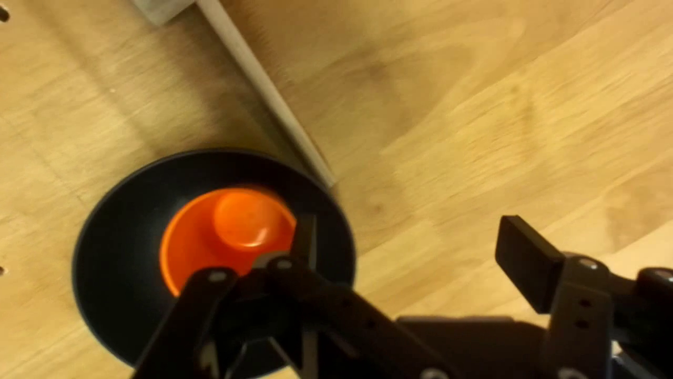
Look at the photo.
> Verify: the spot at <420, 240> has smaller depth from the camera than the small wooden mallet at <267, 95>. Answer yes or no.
no
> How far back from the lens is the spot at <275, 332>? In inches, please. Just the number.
4.6
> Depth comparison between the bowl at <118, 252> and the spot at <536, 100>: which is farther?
spot at <536, 100>
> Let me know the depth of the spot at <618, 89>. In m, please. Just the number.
0.332
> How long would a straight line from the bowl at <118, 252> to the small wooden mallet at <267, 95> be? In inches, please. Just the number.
5.6
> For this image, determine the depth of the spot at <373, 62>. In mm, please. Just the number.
282
